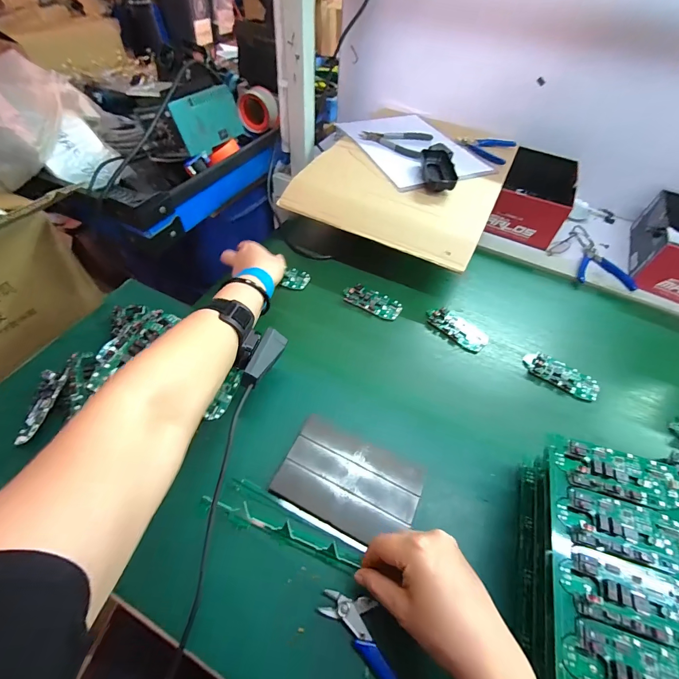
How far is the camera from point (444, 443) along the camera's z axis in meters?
0.42

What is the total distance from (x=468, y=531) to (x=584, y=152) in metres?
0.84

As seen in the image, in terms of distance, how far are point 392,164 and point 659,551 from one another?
24.99 inches

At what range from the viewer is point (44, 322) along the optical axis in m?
0.58

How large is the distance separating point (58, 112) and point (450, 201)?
2.124ft

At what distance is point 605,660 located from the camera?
233mm

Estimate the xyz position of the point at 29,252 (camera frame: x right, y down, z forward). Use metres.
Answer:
(-0.482, -0.135, 0.519)

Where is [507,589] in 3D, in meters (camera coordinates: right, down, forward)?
(0.158, 0.236, 0.315)

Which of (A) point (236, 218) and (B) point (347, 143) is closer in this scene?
(B) point (347, 143)

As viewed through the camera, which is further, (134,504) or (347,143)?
(347,143)

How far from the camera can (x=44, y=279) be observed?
0.56 metres

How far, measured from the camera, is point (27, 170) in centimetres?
51.9

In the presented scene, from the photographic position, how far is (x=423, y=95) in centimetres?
81.9

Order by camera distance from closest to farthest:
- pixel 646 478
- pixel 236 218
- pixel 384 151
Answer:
pixel 646 478 → pixel 384 151 → pixel 236 218

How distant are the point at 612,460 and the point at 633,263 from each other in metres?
0.51

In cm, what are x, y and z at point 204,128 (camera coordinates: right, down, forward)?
(-24.4, -38.0, 60.2)

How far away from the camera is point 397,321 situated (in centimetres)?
52.8

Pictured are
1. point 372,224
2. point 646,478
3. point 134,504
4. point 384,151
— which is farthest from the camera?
point 384,151

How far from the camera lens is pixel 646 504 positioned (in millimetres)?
292

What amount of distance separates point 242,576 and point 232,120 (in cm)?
72.3

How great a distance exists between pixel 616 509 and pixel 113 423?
411 millimetres

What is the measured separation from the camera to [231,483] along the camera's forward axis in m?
0.36
